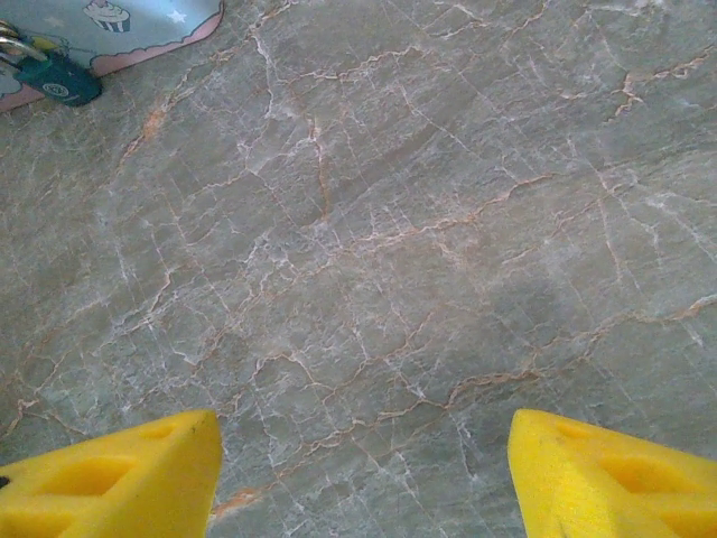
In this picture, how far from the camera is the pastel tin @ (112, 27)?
Approximately 184mm.
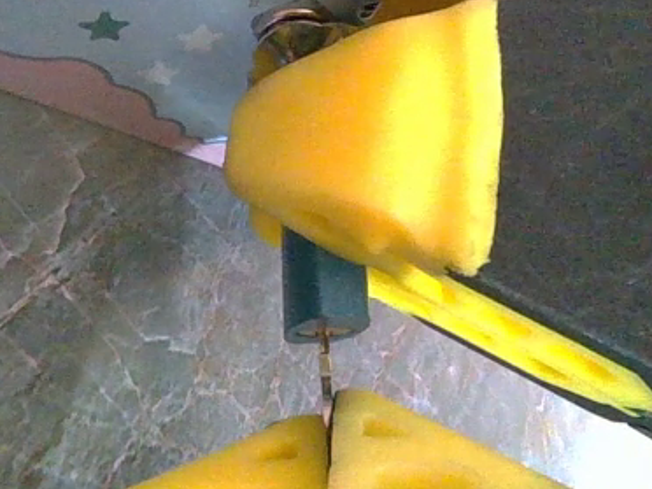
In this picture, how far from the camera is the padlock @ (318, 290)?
Approximately 92mm.
